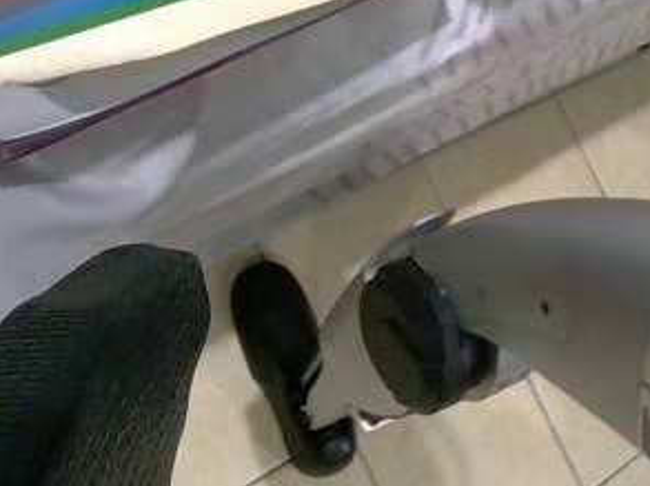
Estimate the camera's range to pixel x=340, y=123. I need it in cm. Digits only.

37.4

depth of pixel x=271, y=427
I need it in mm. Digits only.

767

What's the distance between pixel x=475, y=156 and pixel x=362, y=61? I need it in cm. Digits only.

53.7

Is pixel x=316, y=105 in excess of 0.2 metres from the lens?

Yes

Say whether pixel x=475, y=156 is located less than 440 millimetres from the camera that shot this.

No

